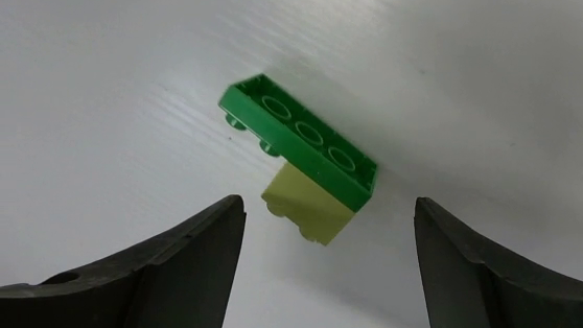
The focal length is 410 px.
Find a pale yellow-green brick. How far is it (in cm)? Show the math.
Location: (305, 208)
Edge pixels: (272, 181), (337, 232)
Size in the image = sqrt((337 - 272)**2 + (232 - 181)**2) = 83 px
Real size ~ 3.2 cm
Distance = focal length * real size / size in the image = 410 * 3.2 / 83 = 15.8 cm
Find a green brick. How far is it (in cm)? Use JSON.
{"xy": [304, 140], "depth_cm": 14.9}
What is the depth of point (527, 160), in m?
0.164
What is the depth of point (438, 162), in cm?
17.0
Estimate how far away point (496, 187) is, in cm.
16.9
